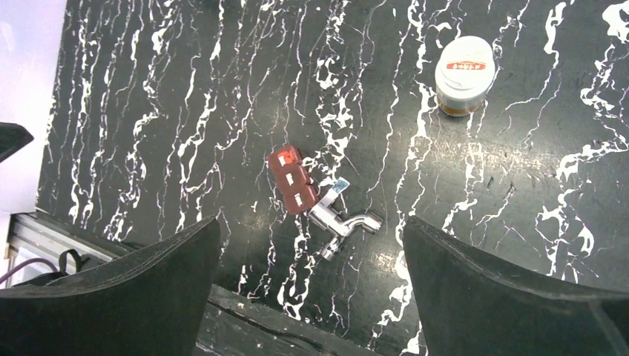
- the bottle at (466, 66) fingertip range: 20 cm
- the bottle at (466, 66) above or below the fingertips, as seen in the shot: above
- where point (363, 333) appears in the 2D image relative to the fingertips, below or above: below
